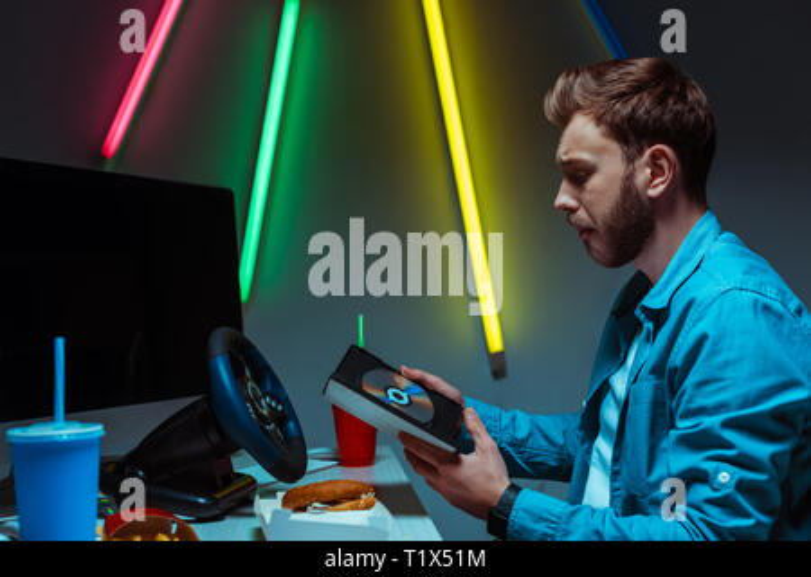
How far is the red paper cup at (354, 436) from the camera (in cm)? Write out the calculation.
Endpoints: (337, 406), (344, 467)
True size ≈ 13.0 cm
Size in pixels = sqrt((344 - 337)^2 + (467 - 406)^2) = 61 px
Focal length ≈ 670 px
Distance = focal length * true size / size in pixels = 670 * 13.0 / 61 = 142.8 cm
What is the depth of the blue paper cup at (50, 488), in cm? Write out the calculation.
Endpoints: (55, 421), (55, 541)
True size ≈ 13.5 cm
Size in pixels = 541 - 421 = 120 px
Distance = focal length * true size / size in pixels = 670 * 13.5 / 120 = 75.4 cm
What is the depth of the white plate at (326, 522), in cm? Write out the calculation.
Endpoints: (256, 515), (391, 515)
True size ≈ 17.5 cm
Size in pixels = 391 - 256 = 135 px
Distance = focal length * true size / size in pixels = 670 * 17.5 / 135 = 86.9 cm
